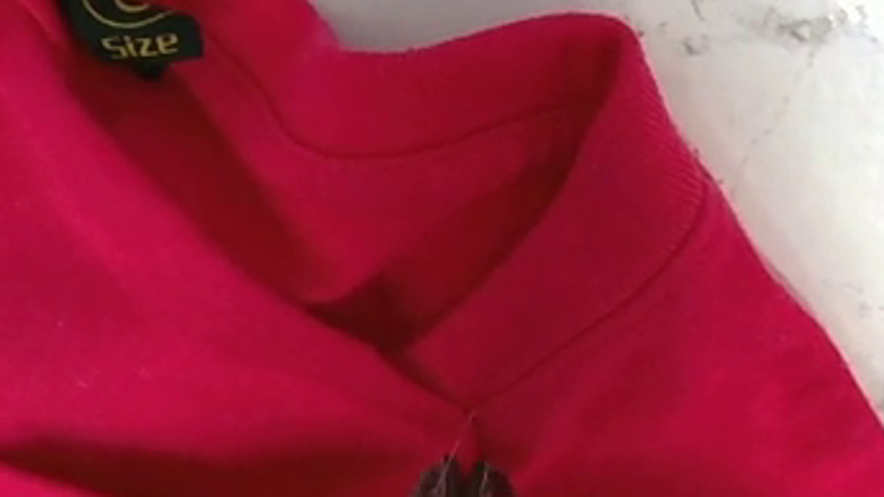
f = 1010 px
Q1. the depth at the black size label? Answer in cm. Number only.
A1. 13.2

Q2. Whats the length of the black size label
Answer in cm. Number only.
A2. 1.9

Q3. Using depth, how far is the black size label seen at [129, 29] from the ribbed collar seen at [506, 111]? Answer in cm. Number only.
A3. 5.1

